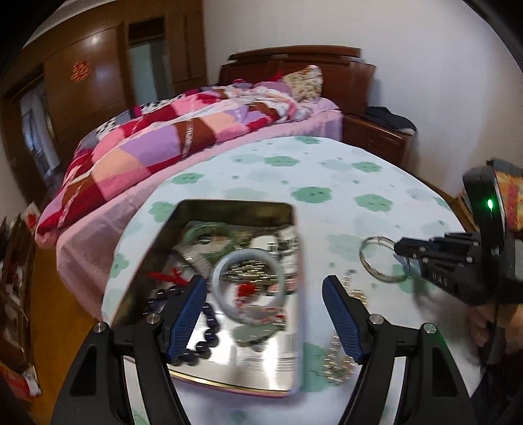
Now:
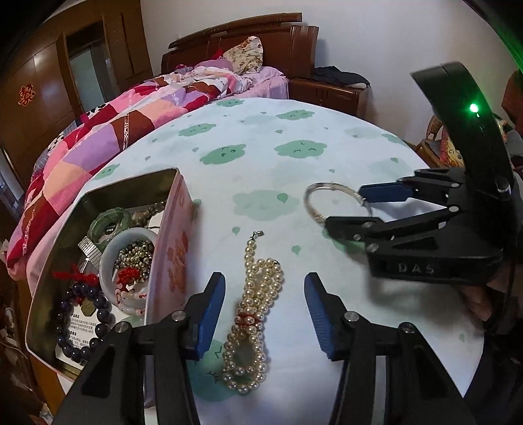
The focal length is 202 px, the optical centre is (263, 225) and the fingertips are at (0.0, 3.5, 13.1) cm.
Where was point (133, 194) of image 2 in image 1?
[234, 212]
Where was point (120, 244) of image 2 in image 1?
[233, 260]
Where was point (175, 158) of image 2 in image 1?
[266, 186]
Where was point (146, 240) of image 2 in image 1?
[262, 261]
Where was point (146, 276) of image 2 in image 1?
[261, 292]
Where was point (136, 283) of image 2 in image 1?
[250, 296]
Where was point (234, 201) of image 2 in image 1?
[328, 241]
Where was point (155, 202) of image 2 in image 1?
[257, 226]
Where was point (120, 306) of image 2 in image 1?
[242, 315]
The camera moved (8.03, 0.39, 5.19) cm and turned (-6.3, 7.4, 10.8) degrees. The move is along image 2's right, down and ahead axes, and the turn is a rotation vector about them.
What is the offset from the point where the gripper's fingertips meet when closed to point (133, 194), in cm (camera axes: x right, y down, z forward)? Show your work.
Same point in image 1: (234, 212)
Lens distortion: too large to triangulate
Depth by eye: about 19.3 cm
Right of the camera: about -14.8 cm
Down from the camera: about -3.5 cm
From the fingertips = (right, down, depth) - fingertips = (-14.8, -3.5, 19.3) - (0.0, 3.5, 13.1) = (-14.8, -7.0, 6.2) cm
Between the fingers? no
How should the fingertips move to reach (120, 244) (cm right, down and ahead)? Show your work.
Same point in image 1: (233, 260)
Lens distortion: too large to triangulate
Depth by eye: about 14.9 cm
Right of the camera: about -13.0 cm
Down from the camera: about 1.7 cm
From the fingertips = (right, down, depth) - fingertips = (-13.0, 1.7, 14.9) - (0.0, 3.5, 13.1) = (-13.0, -1.8, 1.8) cm
Between the fingers? no
